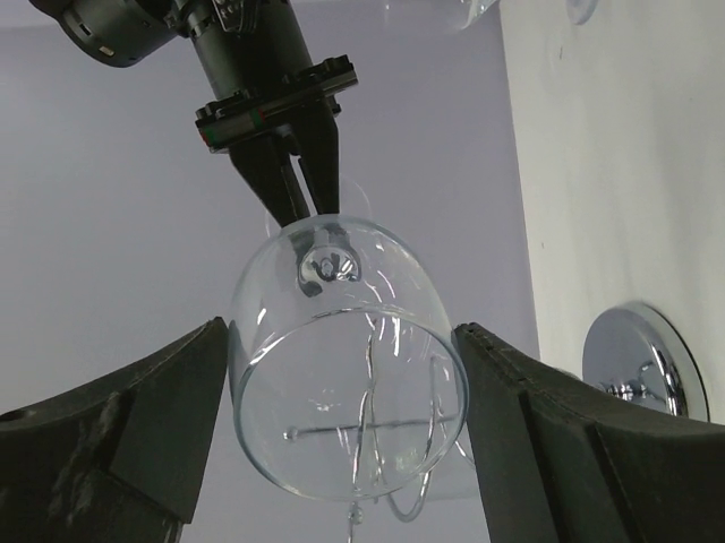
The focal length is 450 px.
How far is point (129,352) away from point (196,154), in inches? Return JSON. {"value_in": 11.8}
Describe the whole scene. Two dark gripper fingers reach in from the bottom corners and hold a clear, rounded vessel, while another black gripper meets it from above. Behind it are a plain greyish-lavender surface and thin metallic rods or wires. On the right is a pale surface with a shiny round metallic object on it.
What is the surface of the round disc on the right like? It is smooth, shiny and mirror-like, with reflections on it.
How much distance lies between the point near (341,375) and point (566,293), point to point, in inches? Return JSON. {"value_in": 17.9}
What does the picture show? A clear, rounded glass or plastic vessel is held between two dark gripper fingers, with a black robotic gripper touching it from above.
